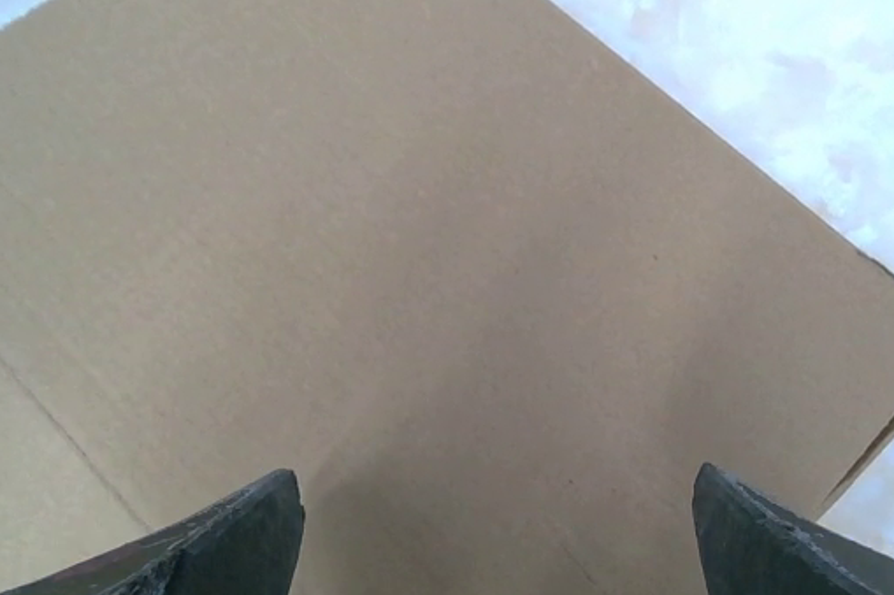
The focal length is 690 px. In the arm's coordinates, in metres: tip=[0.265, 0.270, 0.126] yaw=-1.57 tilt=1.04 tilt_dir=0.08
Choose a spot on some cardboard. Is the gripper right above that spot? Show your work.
Cardboard: pixel (359, 227)
Going straight down, the gripper lands at: (504, 486)
Offset right in the picture ≈ -0.043 m
Offset up in the picture ≈ 0.071 m
Picture right, in the arm's axes = (cos(yaw), sin(yaw)) = (cos(-1.57), sin(-1.57)) = (0.001, -1.000)
Picture up, in the arm's axes = (-sin(yaw), cos(yaw)) = (1.000, 0.001)
Move = offset right * picture right + offset up * picture up = -0.043 * (0.001, -1.000) + 0.071 * (1.000, 0.001) = (0.071, 0.043) m
Target = tip + move = (0.265, 0.270) + (0.071, 0.043) = (0.336, 0.313) m
Distance to move = sqrt(0.071^2 + 0.043^2) = 0.083 m
Lined up (within 0.02 m)? 0.083 >= 0.02, so no
